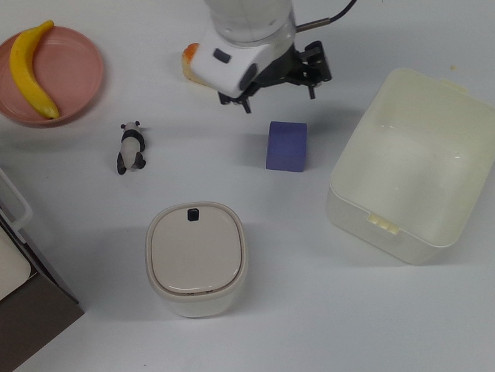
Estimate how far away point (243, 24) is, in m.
0.56
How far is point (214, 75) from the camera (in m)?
0.60
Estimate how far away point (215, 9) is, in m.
0.54
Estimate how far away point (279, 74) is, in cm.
66.6
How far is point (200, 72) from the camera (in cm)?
60.5
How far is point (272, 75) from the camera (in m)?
0.66
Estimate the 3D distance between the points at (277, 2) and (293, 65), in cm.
15.0
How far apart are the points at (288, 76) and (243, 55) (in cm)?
12.9
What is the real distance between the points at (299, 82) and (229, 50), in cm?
15.6
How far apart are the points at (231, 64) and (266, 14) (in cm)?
6.6
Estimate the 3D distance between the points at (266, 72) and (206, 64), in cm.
8.2
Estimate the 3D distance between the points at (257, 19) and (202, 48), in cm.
8.1
